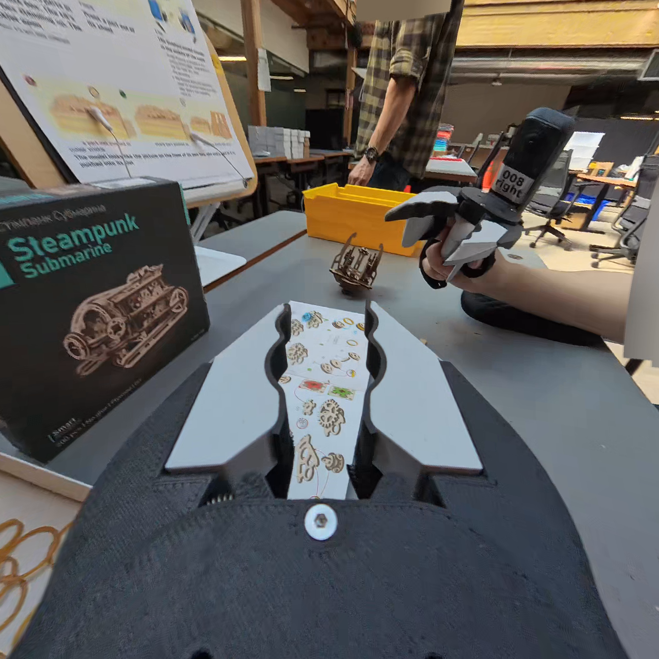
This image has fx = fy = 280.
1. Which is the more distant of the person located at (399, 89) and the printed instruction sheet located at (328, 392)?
the person
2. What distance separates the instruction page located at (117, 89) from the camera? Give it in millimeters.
308mm
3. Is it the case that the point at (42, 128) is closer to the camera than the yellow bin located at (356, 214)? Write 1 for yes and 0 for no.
1
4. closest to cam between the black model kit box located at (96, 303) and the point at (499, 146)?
the black model kit box located at (96, 303)
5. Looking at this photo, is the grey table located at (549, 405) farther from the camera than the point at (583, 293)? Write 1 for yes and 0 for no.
0
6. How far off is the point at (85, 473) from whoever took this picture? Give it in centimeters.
20.5cm
